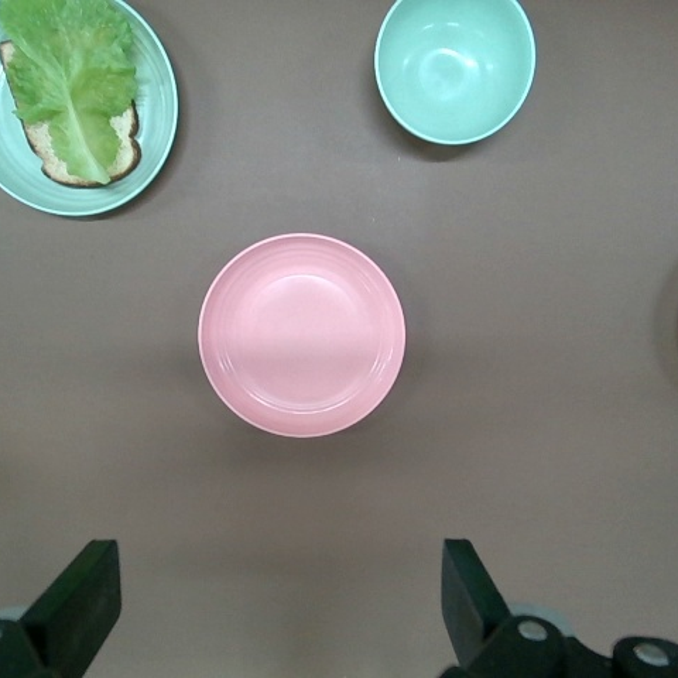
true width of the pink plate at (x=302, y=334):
19.7 cm.
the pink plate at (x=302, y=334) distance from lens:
54.3 cm.
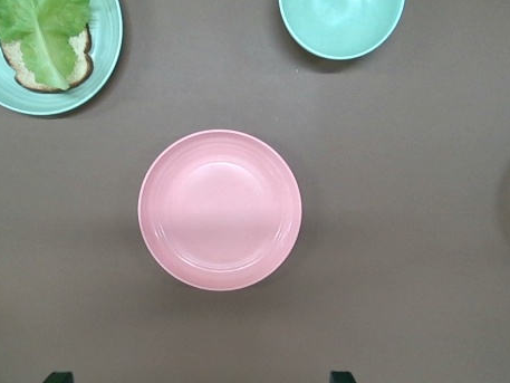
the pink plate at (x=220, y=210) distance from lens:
54.4 cm.
